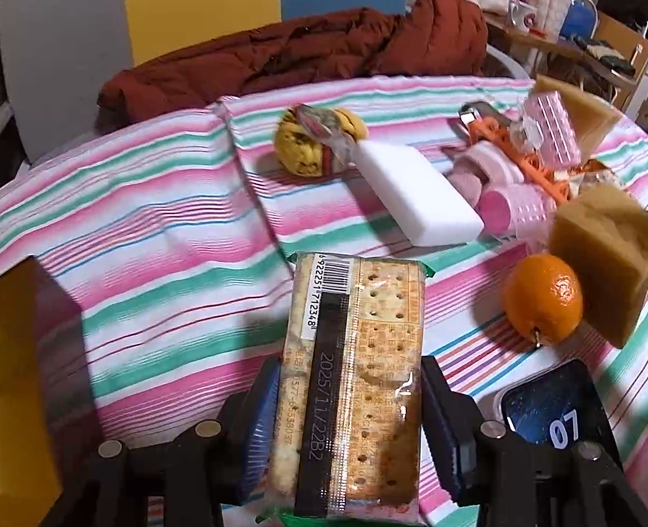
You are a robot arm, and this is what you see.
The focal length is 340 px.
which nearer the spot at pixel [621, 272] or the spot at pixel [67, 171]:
spot at pixel [621, 272]
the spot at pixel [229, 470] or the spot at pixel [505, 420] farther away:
spot at pixel [505, 420]
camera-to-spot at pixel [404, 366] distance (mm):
106
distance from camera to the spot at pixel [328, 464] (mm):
89
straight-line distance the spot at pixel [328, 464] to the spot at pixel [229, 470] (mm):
34
